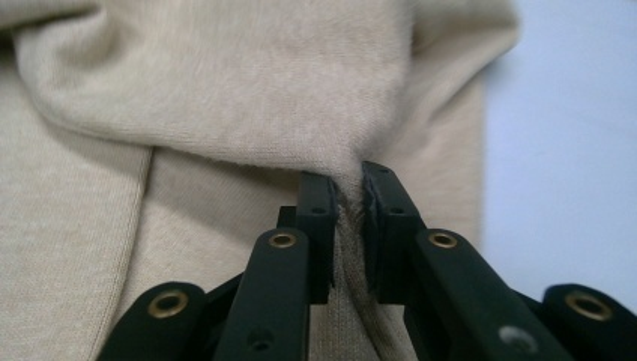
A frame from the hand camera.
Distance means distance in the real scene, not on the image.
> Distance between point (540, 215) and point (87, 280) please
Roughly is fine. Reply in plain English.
~7 inches
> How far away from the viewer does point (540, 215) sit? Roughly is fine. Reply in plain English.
Estimated at 6 inches.
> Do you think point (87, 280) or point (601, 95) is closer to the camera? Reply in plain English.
The nearer one is point (87, 280).
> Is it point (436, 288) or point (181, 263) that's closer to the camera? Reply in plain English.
I'd say point (436, 288).
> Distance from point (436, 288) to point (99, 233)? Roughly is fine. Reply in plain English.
It comes to 5 inches.
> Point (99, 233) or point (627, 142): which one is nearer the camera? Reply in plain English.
Point (99, 233) is closer to the camera.
